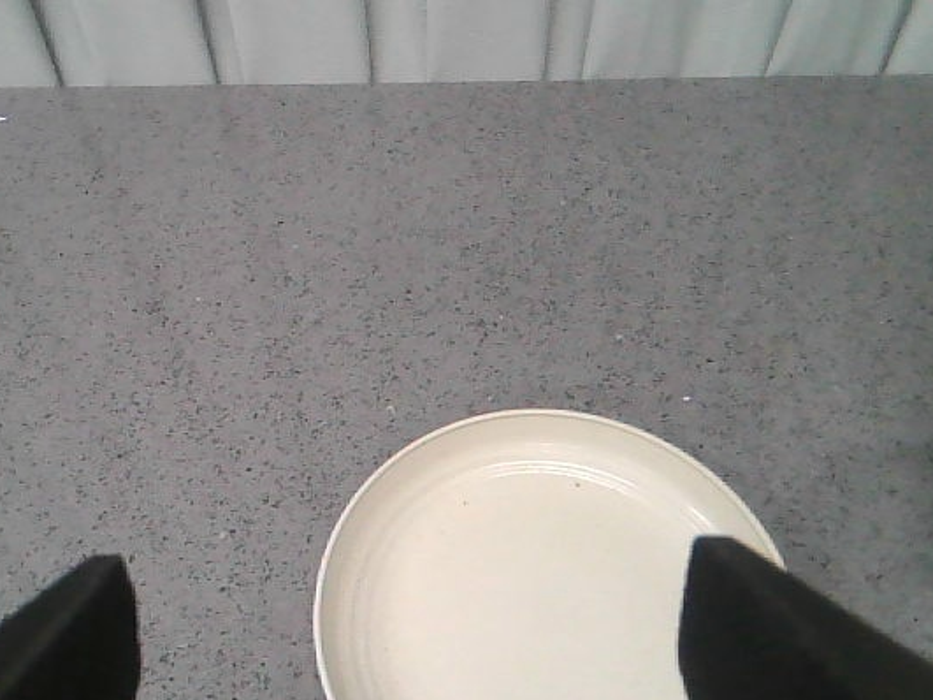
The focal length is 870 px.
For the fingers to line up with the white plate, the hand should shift 4.6 cm right.
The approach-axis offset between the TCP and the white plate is 22.5 cm.
